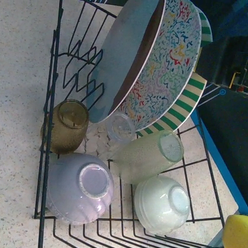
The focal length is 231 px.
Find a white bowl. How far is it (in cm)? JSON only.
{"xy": [163, 203], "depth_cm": 41.5}
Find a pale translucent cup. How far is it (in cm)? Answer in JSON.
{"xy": [145, 157], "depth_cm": 39.3}
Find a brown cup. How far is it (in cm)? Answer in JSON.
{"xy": [65, 125], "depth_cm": 33.2}
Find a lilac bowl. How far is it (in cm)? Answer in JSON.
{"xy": [77, 188], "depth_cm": 32.4}
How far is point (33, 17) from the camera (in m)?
0.506
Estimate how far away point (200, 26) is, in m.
0.335
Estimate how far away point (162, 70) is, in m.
0.392
